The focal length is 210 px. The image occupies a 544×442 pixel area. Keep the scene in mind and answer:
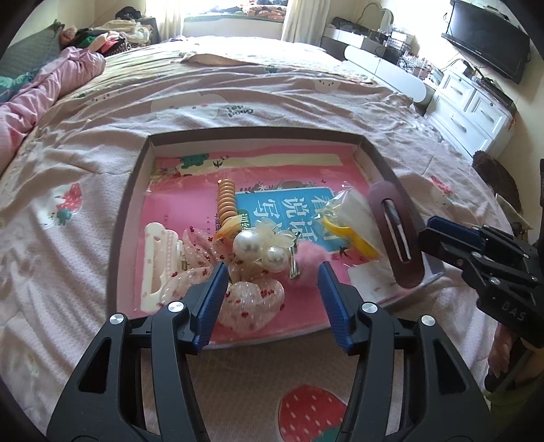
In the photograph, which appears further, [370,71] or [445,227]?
[370,71]

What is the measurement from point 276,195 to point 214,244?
0.315 ft

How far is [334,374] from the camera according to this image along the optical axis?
0.416 feet

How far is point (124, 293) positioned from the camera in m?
0.127

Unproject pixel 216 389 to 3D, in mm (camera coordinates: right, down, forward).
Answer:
(-40, 126, 110)

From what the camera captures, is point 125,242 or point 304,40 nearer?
point 125,242

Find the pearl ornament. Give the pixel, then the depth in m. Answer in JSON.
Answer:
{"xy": [245, 246], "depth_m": 0.152}

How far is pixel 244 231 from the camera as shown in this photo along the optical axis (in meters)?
0.159

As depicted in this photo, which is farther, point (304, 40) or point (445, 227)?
point (304, 40)

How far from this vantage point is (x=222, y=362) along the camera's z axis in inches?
4.91

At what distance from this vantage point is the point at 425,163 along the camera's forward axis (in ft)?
1.084

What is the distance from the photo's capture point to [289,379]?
0.402ft

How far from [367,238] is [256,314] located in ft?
0.391

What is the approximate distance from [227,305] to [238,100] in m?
0.364

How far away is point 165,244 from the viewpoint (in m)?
0.145

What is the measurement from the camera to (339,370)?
0.424 ft

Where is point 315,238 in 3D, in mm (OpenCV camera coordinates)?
(43, 21, 200)

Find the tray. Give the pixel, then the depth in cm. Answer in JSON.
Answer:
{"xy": [126, 207], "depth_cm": 15.8}

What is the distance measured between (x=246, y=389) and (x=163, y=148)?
0.268 m
